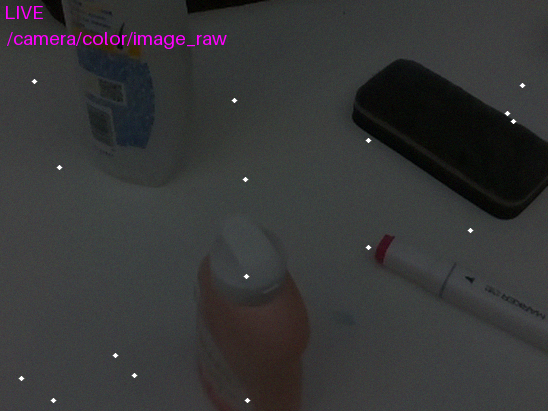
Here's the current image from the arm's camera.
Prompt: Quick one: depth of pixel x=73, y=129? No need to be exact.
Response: around 19 in

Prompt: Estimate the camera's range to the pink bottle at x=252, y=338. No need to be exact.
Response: around 13 in

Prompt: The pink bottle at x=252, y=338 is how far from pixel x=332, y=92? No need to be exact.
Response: around 9 in

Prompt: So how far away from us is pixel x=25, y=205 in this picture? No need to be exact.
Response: around 18 in

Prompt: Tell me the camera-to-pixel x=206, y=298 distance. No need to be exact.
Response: around 13 in

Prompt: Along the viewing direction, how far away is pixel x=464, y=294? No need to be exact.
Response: around 17 in

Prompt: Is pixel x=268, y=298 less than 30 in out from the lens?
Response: yep

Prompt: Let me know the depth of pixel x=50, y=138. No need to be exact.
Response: around 19 in

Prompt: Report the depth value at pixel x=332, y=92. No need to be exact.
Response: around 20 in

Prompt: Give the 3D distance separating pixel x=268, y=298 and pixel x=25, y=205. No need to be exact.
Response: around 8 in

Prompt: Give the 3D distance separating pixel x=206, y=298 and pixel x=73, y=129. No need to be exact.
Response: around 8 in

